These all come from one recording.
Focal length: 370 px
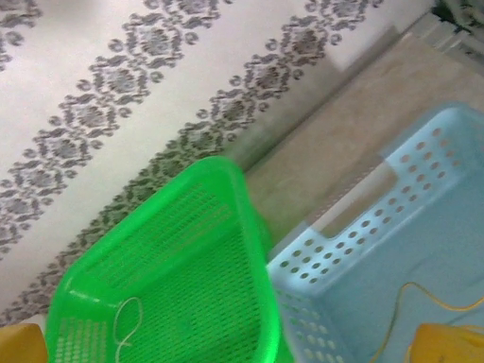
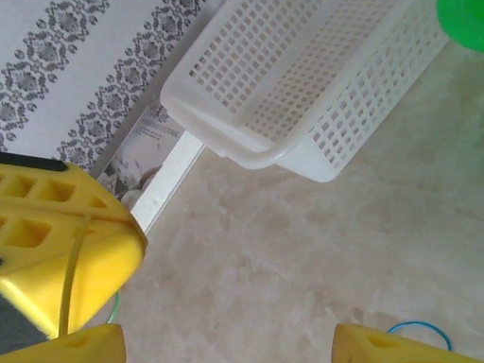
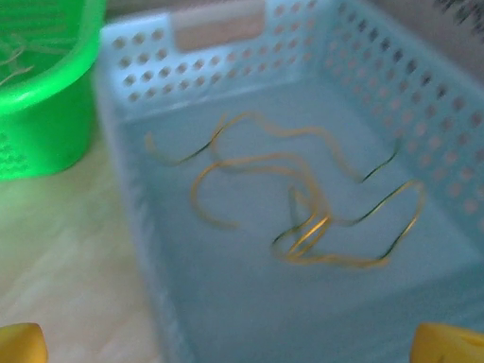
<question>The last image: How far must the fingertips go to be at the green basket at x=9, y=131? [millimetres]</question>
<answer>212 mm</answer>
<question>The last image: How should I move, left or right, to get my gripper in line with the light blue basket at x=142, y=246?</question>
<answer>Left</answer>
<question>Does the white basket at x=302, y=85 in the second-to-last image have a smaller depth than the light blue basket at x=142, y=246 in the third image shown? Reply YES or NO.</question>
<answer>NO</answer>
